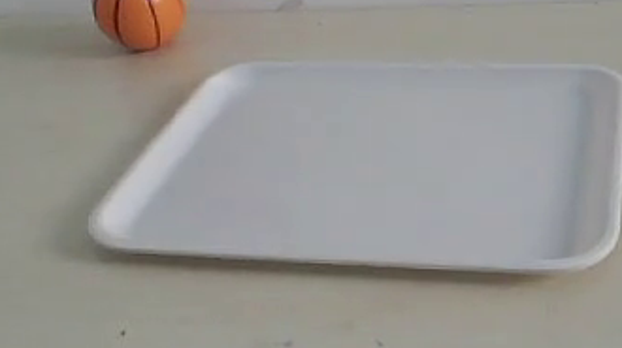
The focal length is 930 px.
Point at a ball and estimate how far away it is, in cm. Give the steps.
Position in the image: (138, 2)
Edges: (93, 5), (185, 5)
Size in the image = 185 - 93 = 92 px
Physical size ≈ 5.9 cm
Distance from the camera = focal length * physical size / size in the image = 930 * 5.9 / 92 = 59.6 cm
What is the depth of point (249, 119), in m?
0.555
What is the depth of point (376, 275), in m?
0.426
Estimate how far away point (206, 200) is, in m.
0.488
